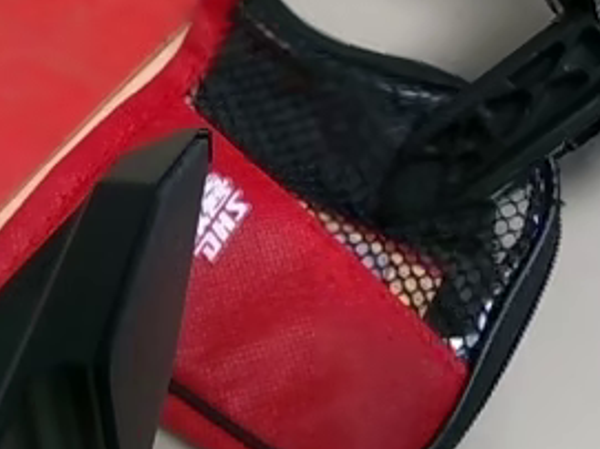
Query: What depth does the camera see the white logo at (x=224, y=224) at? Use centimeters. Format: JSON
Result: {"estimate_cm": 25.0}
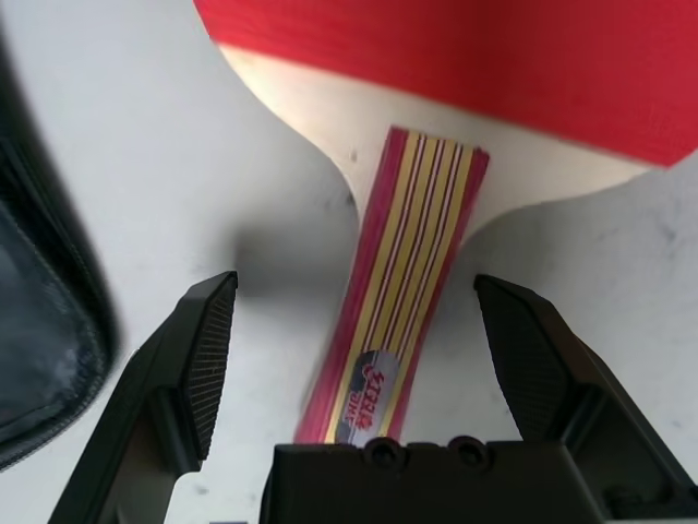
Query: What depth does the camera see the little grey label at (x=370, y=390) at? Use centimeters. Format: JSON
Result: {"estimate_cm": 16.4}
